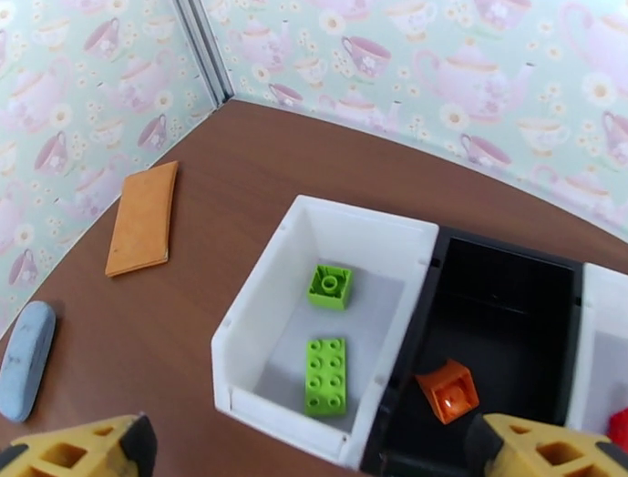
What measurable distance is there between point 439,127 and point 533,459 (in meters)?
0.430

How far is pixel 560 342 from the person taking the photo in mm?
220

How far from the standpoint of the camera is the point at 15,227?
0.438m

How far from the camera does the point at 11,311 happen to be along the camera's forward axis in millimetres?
466

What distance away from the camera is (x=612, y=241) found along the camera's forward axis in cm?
31.2

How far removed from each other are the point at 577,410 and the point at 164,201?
47.4 cm

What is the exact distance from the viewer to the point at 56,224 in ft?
1.638

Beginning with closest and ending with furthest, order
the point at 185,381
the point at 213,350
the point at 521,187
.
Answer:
the point at 213,350 → the point at 185,381 → the point at 521,187

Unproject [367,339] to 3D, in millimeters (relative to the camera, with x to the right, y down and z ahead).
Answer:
(44, 84, 307)

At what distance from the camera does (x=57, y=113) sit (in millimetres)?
434

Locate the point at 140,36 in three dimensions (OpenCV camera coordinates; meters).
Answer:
(-0.271, -0.317, 0.482)

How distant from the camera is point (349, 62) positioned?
0.444 meters

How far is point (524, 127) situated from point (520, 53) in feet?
0.292

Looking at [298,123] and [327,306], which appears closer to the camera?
[327,306]

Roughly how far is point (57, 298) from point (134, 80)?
34.7 centimetres

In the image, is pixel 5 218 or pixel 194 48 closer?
pixel 5 218

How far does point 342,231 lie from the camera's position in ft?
1.034

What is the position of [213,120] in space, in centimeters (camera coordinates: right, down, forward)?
(-16.0, -18.9, 57.4)

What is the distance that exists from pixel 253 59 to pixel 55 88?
0.313 metres

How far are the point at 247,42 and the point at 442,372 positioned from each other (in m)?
0.517

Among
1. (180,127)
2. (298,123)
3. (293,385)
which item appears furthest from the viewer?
(180,127)

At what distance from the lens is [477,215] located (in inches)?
14.44

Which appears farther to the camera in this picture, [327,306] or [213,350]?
[327,306]
